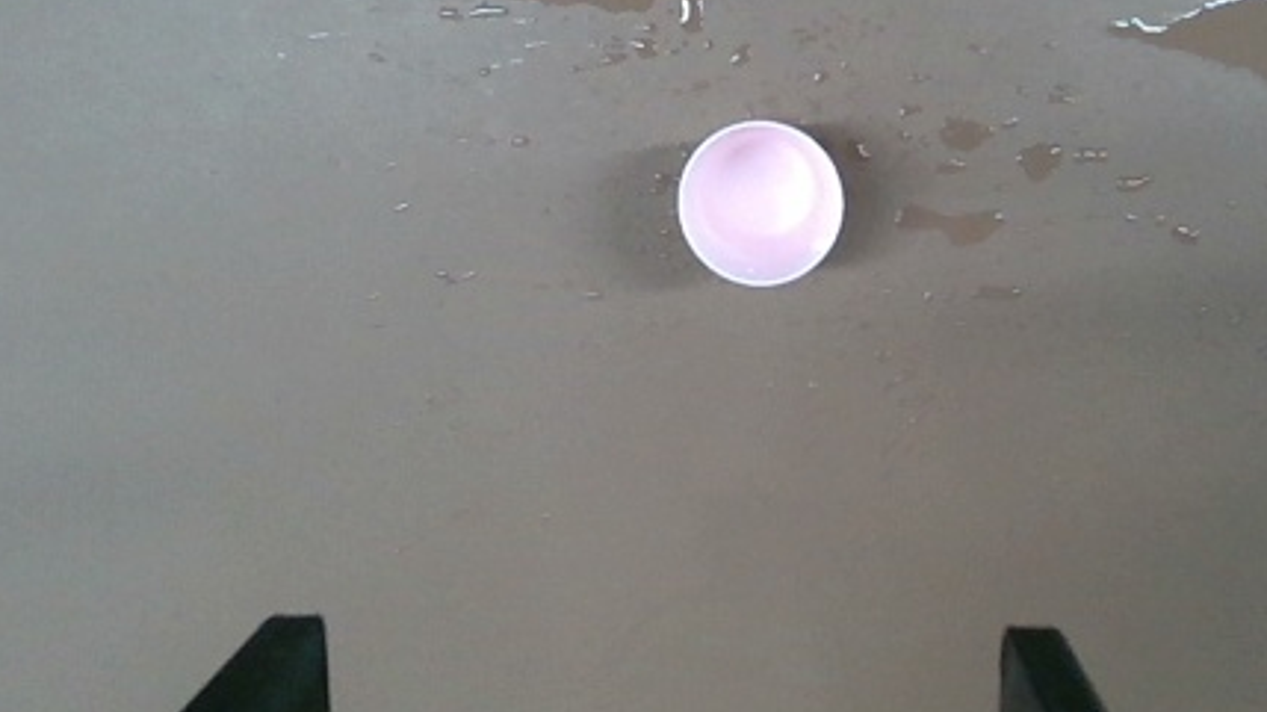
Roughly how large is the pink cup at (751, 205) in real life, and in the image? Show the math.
Actual span ≈ 8.0 cm
Opposite edges: (677, 205), (843, 205)
Span in pixels = 843 - 677 = 166 px
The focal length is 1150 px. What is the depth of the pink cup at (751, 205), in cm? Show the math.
Depth = focal length · actual span / span in pixels = 1150 · 8.0 / 166 = 55.4 cm
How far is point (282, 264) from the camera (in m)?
0.62
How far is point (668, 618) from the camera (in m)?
0.66
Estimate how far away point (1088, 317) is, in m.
0.62
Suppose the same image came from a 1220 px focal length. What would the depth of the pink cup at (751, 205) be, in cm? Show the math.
Depth = focal length · actual span / span in pixels = 1220 · 8.0 / 166 = 58.8 cm
